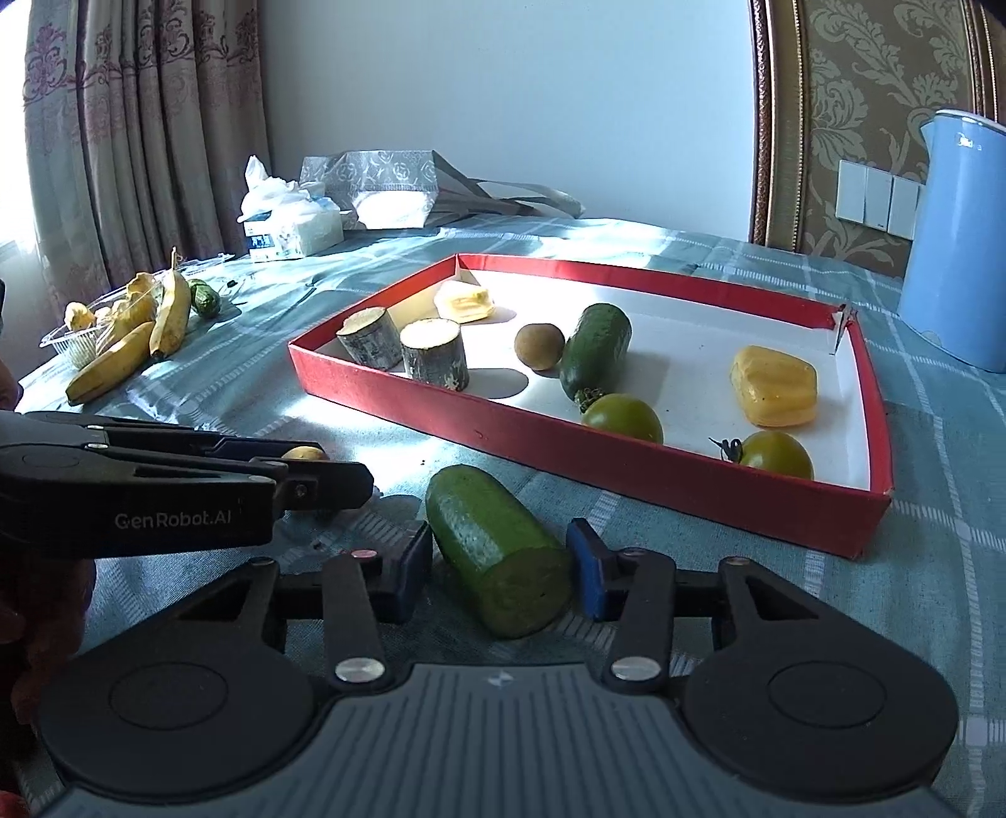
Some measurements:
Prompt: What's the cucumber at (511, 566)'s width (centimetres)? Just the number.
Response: 2.6

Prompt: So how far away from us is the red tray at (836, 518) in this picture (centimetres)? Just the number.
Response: 13.5

